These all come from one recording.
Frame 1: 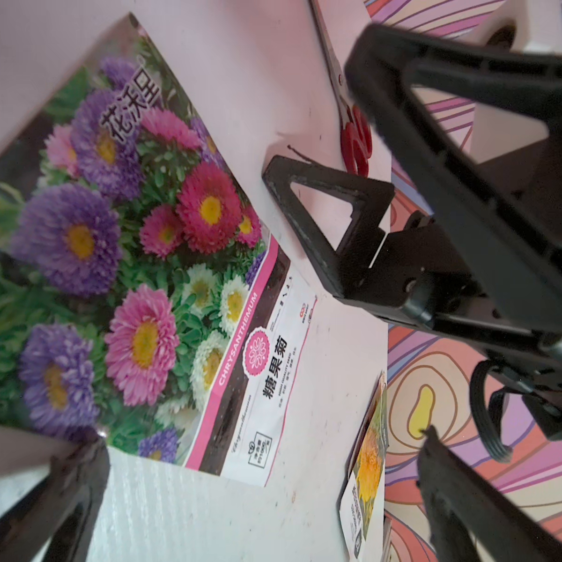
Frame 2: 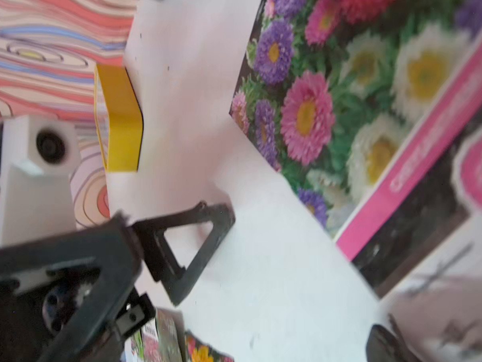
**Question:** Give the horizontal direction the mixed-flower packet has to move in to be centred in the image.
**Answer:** left

